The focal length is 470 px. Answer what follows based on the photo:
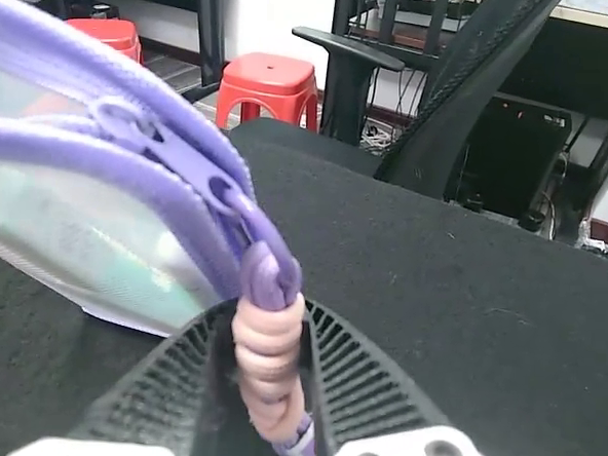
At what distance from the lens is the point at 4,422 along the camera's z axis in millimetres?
214

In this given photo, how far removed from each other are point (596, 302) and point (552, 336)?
0.151 ft

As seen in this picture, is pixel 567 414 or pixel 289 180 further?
pixel 289 180

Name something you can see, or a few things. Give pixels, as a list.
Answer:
- black mesh chair (464, 71)

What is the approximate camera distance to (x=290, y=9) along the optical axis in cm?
196.7

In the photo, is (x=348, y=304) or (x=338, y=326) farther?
(x=348, y=304)

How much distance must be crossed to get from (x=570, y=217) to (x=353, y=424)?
1677 mm

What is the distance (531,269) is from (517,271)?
0.033 feet

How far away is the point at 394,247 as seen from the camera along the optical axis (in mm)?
322

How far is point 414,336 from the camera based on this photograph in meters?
0.266

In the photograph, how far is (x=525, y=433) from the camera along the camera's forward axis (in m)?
0.227

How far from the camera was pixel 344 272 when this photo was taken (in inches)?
11.88

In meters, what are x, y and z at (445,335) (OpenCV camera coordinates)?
(0.080, 0.061, 0.268)

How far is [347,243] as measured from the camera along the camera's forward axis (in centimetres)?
32.2

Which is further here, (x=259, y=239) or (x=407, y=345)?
(x=407, y=345)

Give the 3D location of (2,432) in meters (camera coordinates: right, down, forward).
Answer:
(-0.139, 0.094, 0.211)

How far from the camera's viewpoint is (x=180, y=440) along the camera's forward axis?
0.264ft

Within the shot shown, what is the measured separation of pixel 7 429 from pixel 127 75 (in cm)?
20.0
